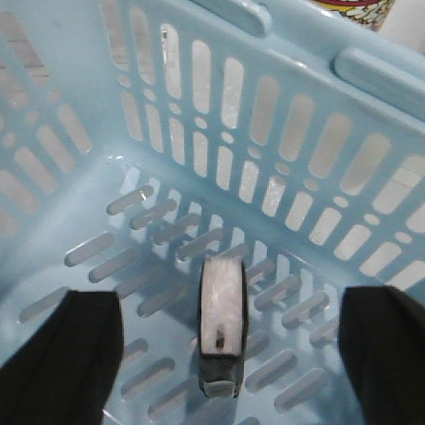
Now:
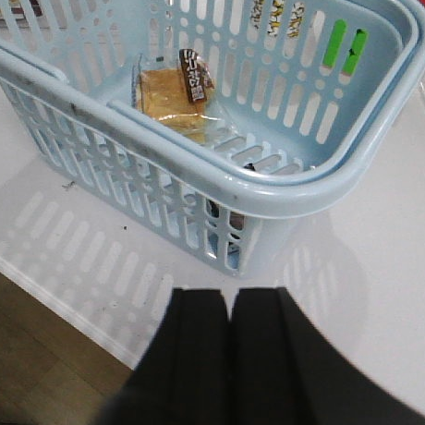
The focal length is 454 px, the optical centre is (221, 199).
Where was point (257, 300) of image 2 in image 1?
on the gripper
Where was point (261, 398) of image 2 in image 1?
on the gripper
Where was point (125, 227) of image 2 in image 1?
out of view
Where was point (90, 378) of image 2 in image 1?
hidden
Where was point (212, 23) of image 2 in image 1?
[219, 122]
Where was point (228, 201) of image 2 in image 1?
out of view
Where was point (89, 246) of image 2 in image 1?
out of view
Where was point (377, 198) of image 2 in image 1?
out of view
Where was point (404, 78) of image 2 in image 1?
out of view
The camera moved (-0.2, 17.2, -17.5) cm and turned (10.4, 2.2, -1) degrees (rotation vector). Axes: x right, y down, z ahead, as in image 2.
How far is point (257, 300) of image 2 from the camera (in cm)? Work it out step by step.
Match in image 1: it moves with the camera, so can't triangulate
Estimated depth ≈ 10.9 cm
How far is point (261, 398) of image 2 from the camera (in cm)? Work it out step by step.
Match in image 1: it moves with the camera, so can't triangulate
Estimated depth ≈ 7.6 cm
